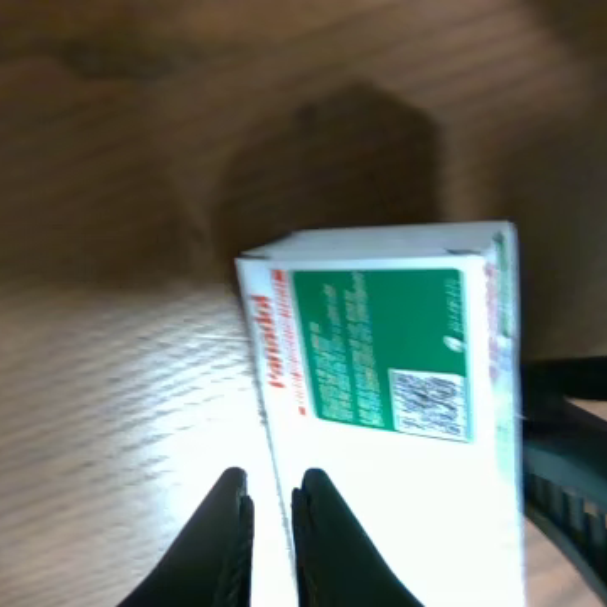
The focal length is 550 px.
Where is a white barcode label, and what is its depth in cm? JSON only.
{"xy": [427, 393], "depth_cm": 10.3}
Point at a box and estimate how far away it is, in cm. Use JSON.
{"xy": [383, 317], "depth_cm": 10.2}
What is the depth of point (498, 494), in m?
0.105
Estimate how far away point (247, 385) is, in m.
0.142
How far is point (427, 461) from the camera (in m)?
0.109
